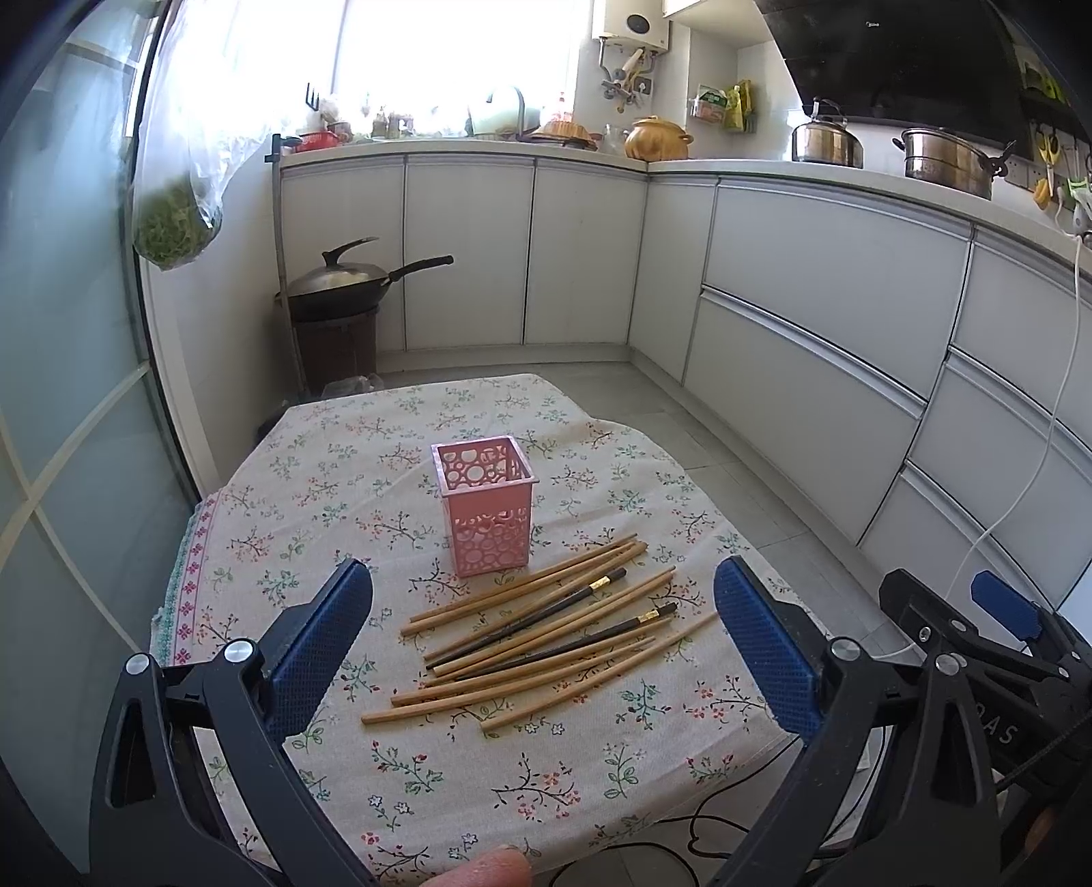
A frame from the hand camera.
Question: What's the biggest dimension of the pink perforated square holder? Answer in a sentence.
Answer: The real-world length of the pink perforated square holder comes to approximately 4.8 inches.

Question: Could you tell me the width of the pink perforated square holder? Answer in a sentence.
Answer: The pink perforated square holder has a width of 2.8 inches.

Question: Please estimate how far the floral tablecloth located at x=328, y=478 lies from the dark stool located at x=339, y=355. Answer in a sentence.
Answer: The actual distance between the floral tablecloth and the dark stool is close to 26.3 inches.

